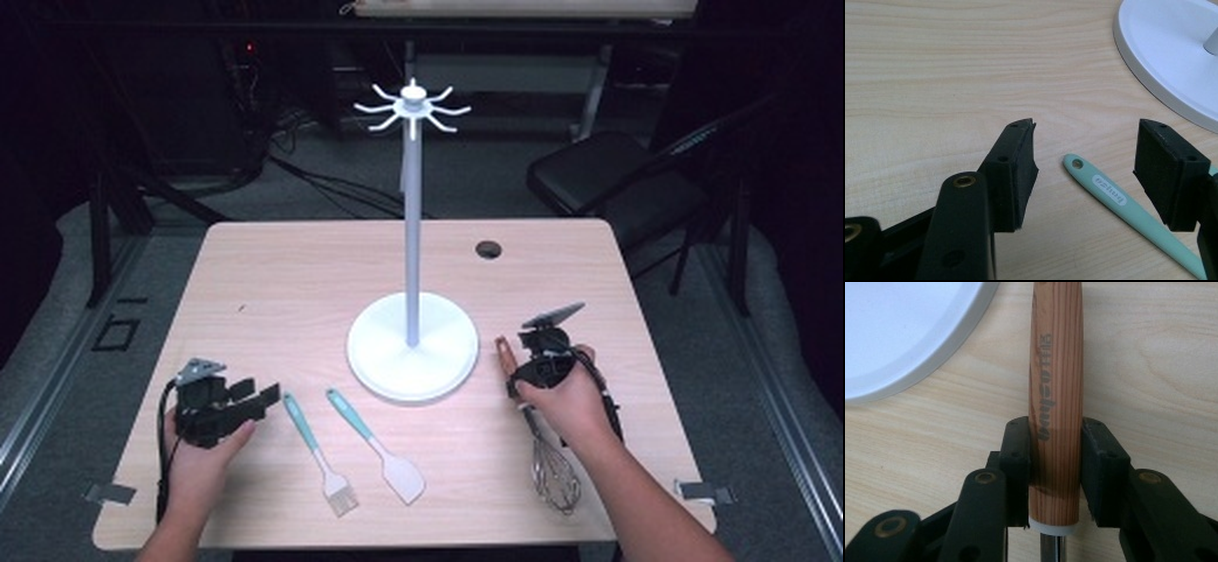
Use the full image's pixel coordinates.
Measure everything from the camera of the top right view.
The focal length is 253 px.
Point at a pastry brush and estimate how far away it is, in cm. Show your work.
Position in the image: (1125, 204)
Opposite edges: (1129, 225), (1142, 209)
Apparent span = √((1142 − 1129)² + (225 − 209)²) = 21 px
Actual span ≈ 1.3 cm
Depth = focal length × actual span / apparent span = 253 × 1.3 / 21 = 15.7 cm
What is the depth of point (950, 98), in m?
0.163
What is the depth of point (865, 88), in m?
0.152
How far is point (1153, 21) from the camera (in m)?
0.259
